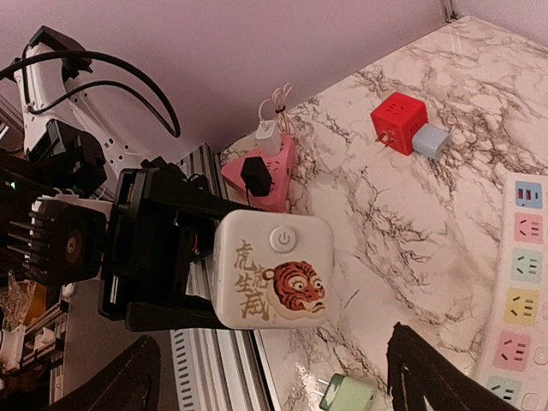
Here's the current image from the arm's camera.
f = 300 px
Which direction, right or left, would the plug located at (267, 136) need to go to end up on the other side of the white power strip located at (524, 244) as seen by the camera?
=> Right
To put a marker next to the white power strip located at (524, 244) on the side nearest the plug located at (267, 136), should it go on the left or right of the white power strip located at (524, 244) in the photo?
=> Left
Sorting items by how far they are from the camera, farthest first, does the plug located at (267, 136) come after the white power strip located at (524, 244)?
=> No
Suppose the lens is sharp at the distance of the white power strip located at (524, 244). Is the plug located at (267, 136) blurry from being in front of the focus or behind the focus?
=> Behind the focus
